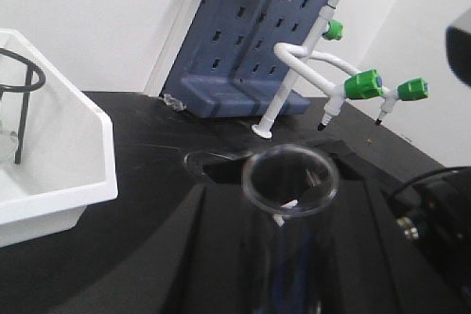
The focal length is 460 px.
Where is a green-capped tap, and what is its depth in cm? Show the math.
Pixel: (363, 85)
Edge pixels: (345, 90), (381, 81)
Size in the image = √((381 − 345)² + (90 − 81)²) = 37 px
Actual size ≈ 5.4 cm
Depth = focal length × actual size ÷ size in the image = 460 × 5.4 ÷ 37 = 67.1 cm
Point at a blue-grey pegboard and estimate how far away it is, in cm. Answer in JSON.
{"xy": [226, 73], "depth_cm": 93.8}
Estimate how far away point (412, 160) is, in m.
1.30
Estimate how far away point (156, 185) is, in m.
0.59
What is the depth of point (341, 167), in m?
1.08
